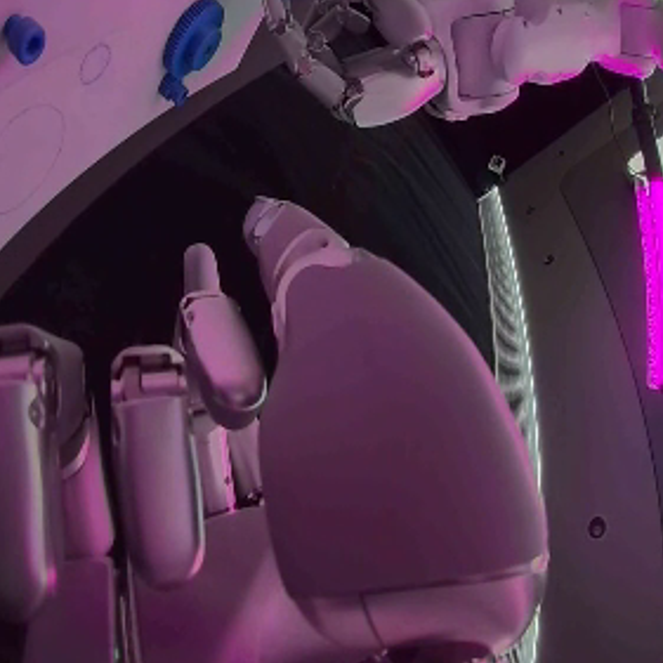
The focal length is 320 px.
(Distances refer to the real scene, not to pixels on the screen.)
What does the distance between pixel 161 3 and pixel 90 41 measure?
56 mm

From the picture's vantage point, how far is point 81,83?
4.79 inches

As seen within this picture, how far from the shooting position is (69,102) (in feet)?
0.399

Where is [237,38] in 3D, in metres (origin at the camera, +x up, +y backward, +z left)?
(0.244, -0.265, 0.091)

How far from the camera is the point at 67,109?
0.123 m

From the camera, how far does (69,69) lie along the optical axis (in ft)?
0.351

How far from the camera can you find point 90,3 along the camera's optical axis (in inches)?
3.60

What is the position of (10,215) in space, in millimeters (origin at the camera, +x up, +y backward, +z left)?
(55, -121, 188)

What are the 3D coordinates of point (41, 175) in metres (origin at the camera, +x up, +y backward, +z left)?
(0.076, -0.132, 0.174)

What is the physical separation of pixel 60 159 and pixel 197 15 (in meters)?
0.124

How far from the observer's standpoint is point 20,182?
4.59 inches

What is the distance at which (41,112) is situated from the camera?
0.105 metres

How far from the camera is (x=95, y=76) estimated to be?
129mm

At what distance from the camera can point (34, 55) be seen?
0.207 ft
